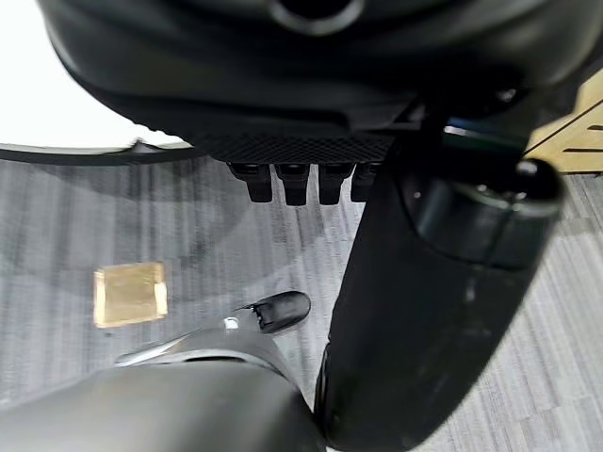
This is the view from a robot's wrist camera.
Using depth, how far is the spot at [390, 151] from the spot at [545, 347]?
93.8 cm.
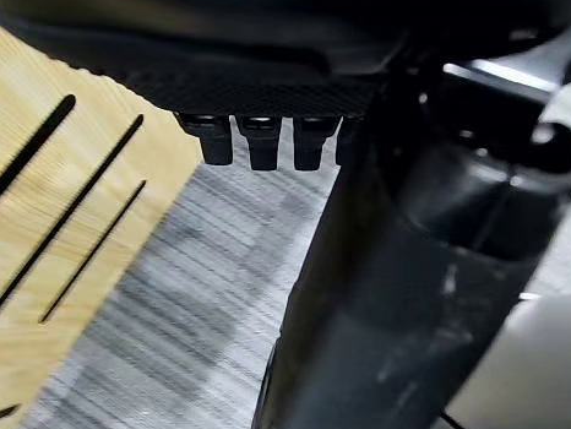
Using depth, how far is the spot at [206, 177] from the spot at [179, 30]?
64.0 cm.
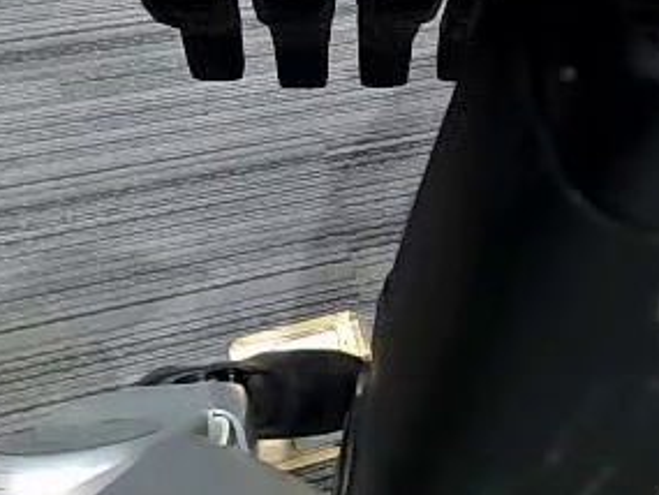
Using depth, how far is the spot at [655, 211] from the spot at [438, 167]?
2.2 cm.
